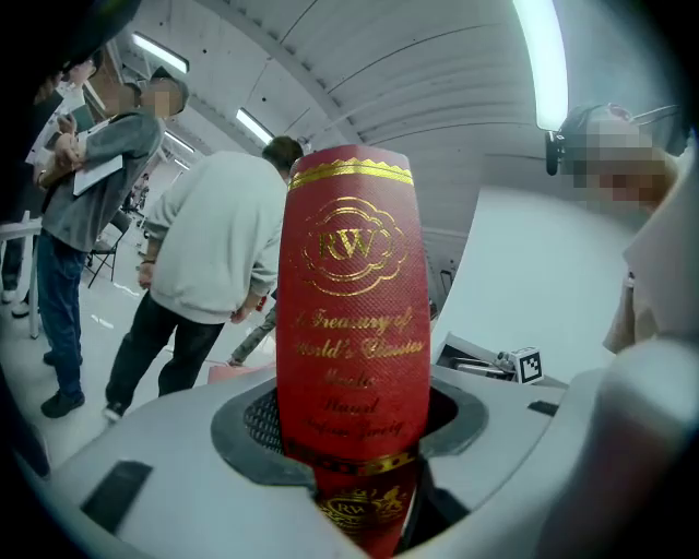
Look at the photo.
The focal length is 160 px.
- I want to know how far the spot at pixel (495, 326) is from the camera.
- 25 inches
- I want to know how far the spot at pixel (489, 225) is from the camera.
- 32 inches
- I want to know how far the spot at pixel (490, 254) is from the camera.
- 30 inches
